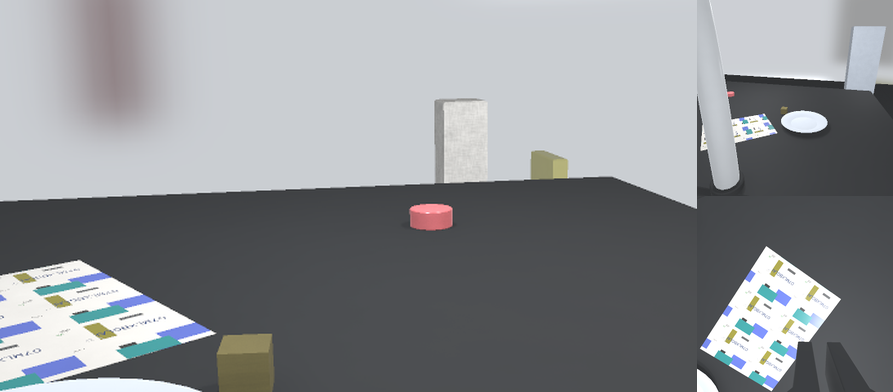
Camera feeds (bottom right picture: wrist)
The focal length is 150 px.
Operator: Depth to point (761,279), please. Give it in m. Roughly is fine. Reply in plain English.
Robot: The camera sees point (761,279) at a depth of 0.35 m.
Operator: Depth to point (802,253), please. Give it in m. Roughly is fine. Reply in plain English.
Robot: The camera sees point (802,253) at a depth of 0.34 m.
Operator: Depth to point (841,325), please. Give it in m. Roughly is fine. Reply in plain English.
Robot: The camera sees point (841,325) at a depth of 0.37 m.
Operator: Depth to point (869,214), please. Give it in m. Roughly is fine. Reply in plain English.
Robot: The camera sees point (869,214) at a depth of 0.33 m.
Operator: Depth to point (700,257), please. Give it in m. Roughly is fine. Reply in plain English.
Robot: The camera sees point (700,257) at a depth of 0.35 m.
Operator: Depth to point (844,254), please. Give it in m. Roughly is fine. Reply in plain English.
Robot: The camera sees point (844,254) at a depth of 0.34 m.
